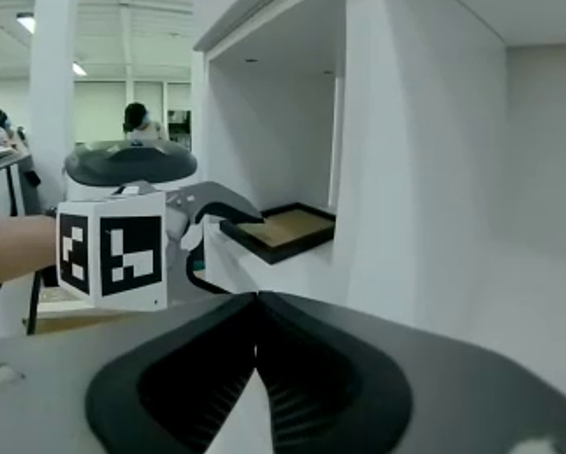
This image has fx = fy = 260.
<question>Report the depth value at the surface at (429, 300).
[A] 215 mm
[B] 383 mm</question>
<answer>[A] 215 mm</answer>
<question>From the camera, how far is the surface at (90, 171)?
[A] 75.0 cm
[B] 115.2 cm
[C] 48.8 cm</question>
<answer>[A] 75.0 cm</answer>
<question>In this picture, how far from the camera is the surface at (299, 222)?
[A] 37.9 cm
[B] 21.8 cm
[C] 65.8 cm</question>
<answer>[A] 37.9 cm</answer>
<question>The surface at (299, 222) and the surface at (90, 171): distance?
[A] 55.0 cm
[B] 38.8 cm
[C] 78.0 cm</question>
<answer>[C] 78.0 cm</answer>
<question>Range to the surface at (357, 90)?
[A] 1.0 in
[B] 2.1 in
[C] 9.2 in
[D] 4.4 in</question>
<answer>[D] 4.4 in</answer>
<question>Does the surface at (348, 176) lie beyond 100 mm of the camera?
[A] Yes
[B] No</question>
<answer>[A] Yes</answer>
